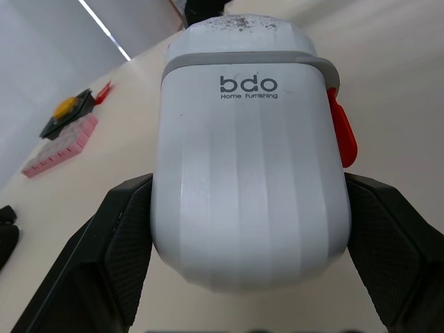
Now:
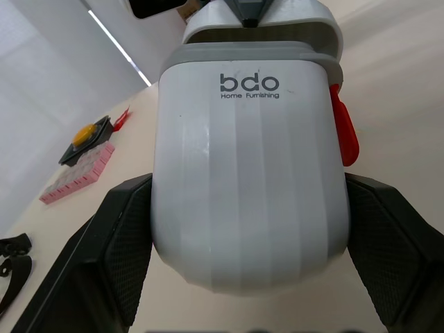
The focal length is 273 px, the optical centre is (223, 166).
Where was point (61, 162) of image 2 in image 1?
[42, 136]
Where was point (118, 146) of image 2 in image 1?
[102, 119]
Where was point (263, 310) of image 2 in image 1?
hidden
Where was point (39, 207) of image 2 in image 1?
[22, 181]
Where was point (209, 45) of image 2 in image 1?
moved
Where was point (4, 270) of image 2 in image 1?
out of view
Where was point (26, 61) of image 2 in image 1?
out of view
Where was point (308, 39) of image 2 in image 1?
moved
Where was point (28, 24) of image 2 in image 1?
out of view
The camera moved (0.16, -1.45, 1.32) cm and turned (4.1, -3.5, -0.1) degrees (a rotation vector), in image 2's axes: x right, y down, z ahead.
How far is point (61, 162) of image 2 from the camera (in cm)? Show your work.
In image 1: (42, 136)
Lens distortion: small
Without the rotation = (42, 136) rotated by (-4.1, 3.5, 0.1) degrees = (66, 156)
Parallax in y = 156 - 162 = -6 px, too small to triangulate
Estimated depth ≈ 54.9 cm
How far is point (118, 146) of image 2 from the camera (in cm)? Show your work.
In image 1: (102, 119)
Lens distortion: small
Without the rotation = (102, 119) rotated by (-4.1, 3.5, 0.1) degrees = (123, 140)
Parallax in y = 140 - 146 = -6 px, too small to triangulate
Estimated depth ≈ 51.8 cm
